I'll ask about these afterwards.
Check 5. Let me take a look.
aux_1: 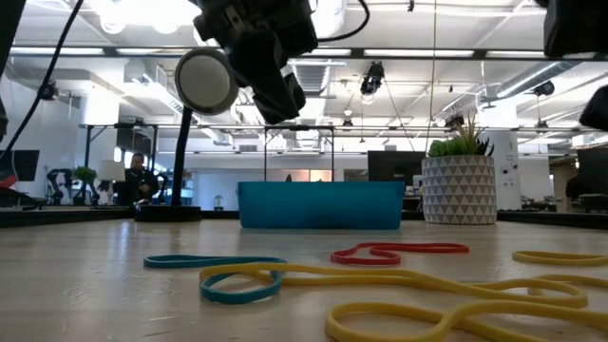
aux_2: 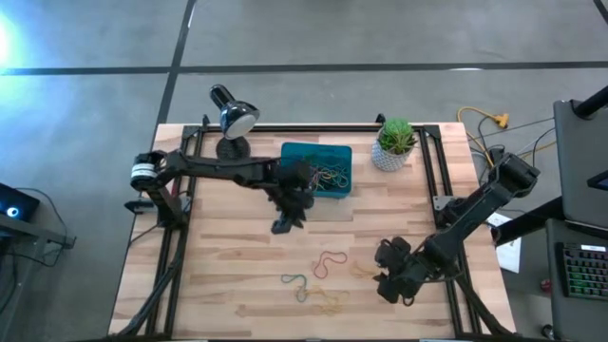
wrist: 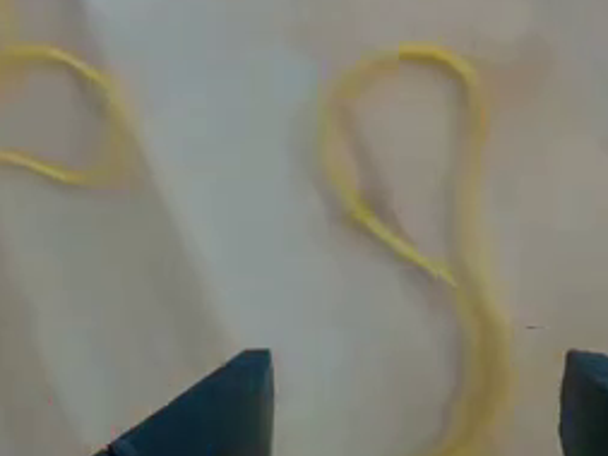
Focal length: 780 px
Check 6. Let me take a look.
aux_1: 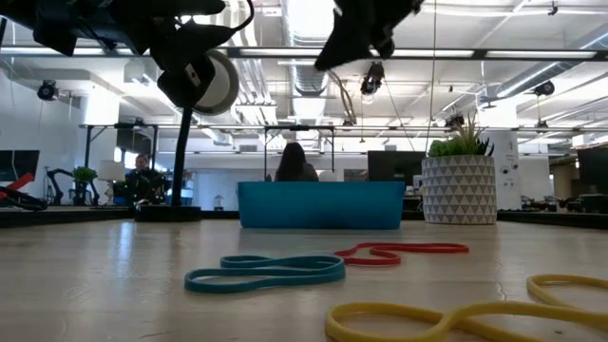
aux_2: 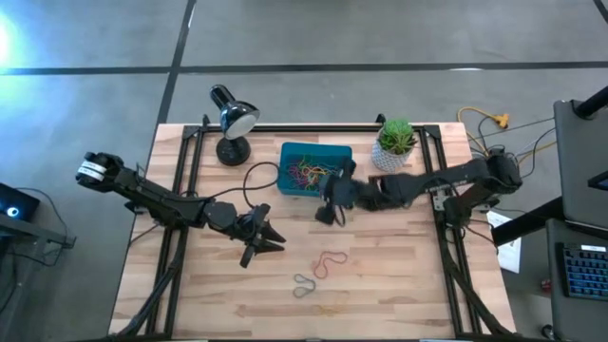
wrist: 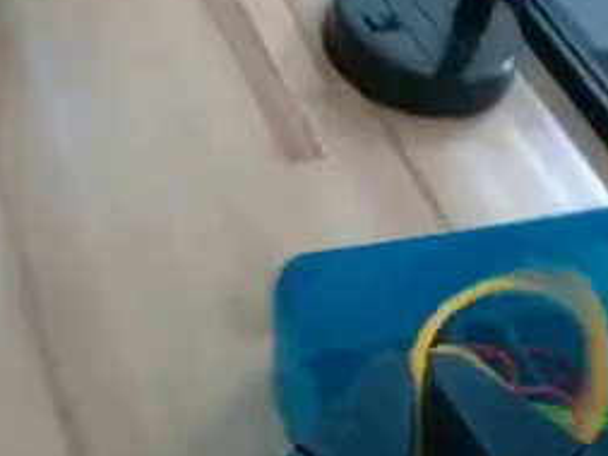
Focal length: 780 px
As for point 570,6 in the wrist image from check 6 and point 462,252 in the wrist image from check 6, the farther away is point 570,6 in the wrist image from check 6.
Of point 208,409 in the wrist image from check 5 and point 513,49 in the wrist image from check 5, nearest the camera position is point 208,409 in the wrist image from check 5.
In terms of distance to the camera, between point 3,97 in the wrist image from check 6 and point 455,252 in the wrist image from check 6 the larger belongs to point 3,97 in the wrist image from check 6.
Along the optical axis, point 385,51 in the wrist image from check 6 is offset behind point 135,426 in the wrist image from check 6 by six inches.
